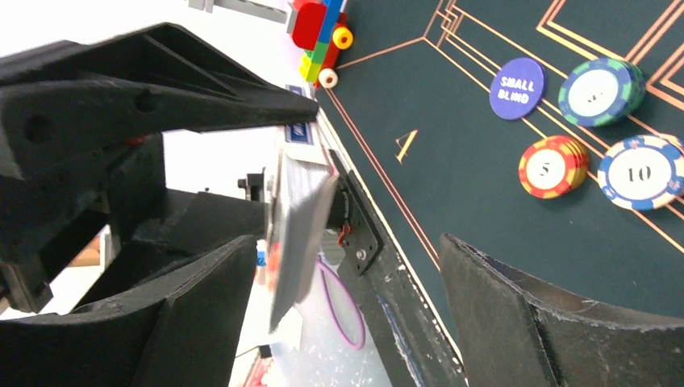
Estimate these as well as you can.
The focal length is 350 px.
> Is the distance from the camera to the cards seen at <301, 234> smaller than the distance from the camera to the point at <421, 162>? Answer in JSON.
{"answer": true}
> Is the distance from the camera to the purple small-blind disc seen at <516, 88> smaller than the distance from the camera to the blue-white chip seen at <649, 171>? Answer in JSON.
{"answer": false}
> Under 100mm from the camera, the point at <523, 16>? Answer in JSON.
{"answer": false}
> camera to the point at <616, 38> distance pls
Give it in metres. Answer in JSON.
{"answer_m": 0.218}
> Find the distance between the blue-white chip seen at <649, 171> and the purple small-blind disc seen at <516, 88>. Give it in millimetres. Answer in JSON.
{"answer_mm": 117}
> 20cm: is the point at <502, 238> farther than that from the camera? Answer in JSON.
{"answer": true}
